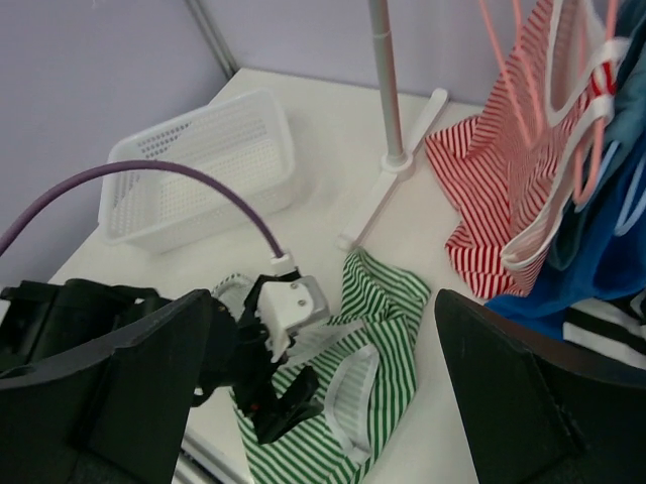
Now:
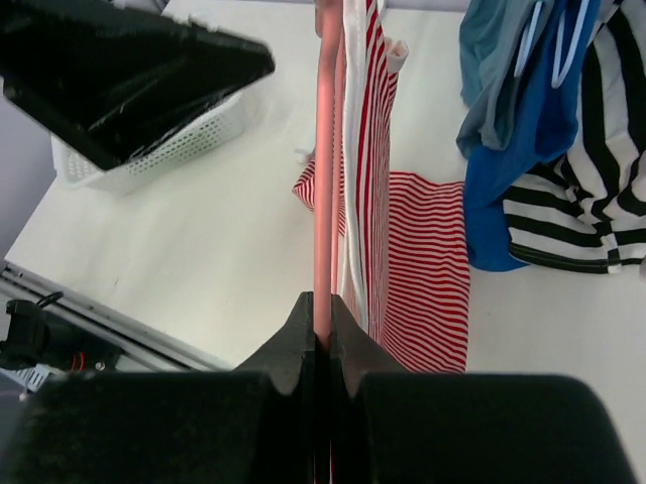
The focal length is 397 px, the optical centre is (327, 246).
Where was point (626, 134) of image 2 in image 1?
out of view
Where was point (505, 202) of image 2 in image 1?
[565, 325]
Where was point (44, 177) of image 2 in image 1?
[88, 225]
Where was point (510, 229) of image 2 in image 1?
hidden
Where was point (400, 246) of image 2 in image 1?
hidden
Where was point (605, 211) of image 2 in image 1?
out of view
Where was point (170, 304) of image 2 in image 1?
hidden
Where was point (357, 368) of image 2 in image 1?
on the gripper
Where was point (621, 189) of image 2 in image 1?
out of view
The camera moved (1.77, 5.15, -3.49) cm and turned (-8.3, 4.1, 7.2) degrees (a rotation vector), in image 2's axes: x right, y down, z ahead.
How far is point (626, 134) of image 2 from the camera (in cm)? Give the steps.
Match in image 1: out of view, so can't triangulate
Estimated depth ≈ 37.9 cm
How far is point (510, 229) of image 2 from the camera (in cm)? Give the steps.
Match in image 1: hidden, so can't triangulate
Estimated depth ≈ 50.6 cm
